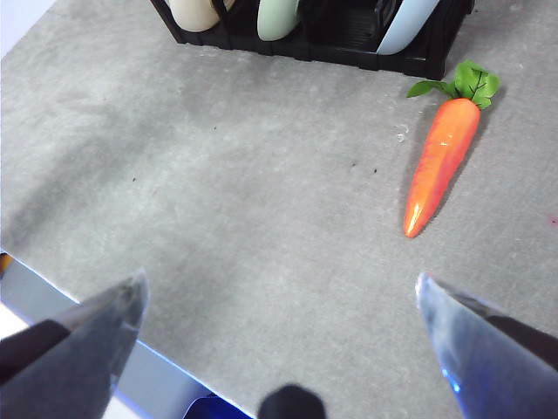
1. How far forward until the jaws are level with the carrot at (469, 92)?
28.6 cm.
2. Using the camera on the wrist, should the hand be nudged up or down to point right at the carrot at (469, 92)?
Up.
3. Which way should I jog the tool to line it up with the carrot at (469, 92), left or right?
Right.
